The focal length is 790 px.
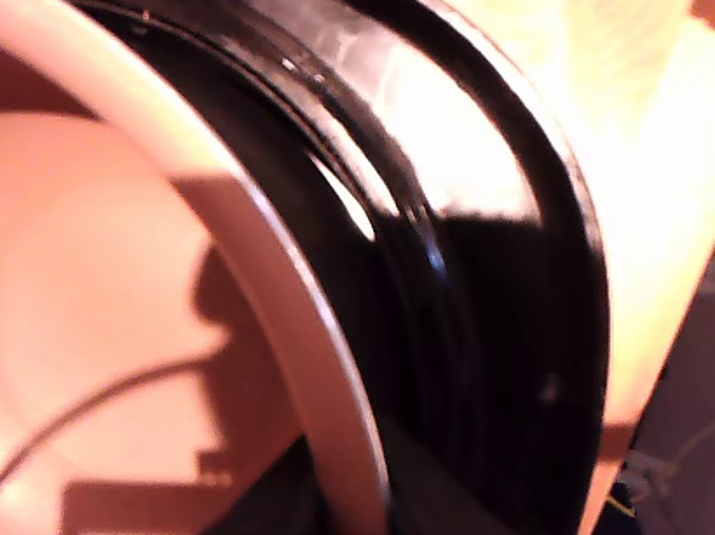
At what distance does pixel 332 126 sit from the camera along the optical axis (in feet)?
0.554

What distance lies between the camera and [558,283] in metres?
0.163

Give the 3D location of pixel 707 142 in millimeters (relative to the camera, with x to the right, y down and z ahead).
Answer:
(144, -52, 335)

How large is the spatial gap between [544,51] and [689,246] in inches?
4.03

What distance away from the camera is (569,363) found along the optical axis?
0.162 metres

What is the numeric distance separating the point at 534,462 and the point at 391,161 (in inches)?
2.73

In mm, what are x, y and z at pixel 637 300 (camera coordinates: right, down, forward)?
(119, 14, 343)

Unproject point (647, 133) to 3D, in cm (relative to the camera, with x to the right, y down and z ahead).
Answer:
(12.1, -5.6, 33.8)

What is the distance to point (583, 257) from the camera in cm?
16.1

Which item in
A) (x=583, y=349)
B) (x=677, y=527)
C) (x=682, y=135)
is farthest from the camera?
(x=677, y=527)

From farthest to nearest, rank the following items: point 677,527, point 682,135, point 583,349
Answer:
point 677,527 → point 682,135 → point 583,349

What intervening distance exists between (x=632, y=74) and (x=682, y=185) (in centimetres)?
5.1

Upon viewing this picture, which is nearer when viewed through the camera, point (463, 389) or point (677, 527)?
point (463, 389)

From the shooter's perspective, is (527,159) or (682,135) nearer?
(527,159)

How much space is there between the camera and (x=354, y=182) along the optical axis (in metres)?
0.169

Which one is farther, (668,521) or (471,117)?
(668,521)

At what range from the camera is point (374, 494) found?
10.2 cm

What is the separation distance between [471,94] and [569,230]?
0.114 feet

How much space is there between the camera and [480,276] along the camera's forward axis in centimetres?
16.8

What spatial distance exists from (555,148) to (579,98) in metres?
0.194

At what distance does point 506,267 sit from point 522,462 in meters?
0.041

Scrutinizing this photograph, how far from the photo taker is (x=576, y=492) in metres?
0.161

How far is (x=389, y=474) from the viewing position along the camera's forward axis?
0.107 metres
